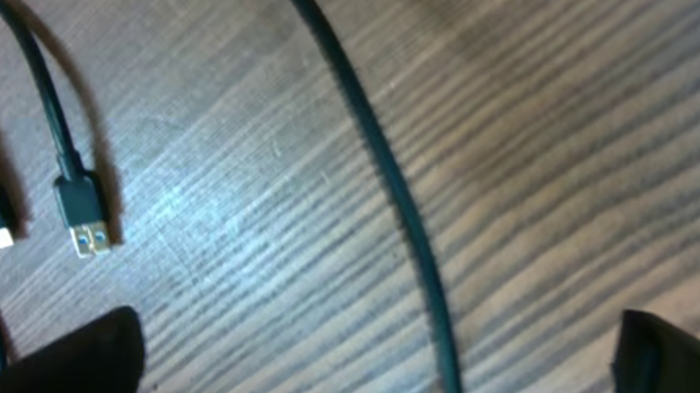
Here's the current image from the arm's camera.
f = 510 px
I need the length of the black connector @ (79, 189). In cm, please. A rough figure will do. It measures roughly 3 centimeters.
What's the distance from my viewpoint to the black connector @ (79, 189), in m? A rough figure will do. 0.19 meters or so.
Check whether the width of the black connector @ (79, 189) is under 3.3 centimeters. yes
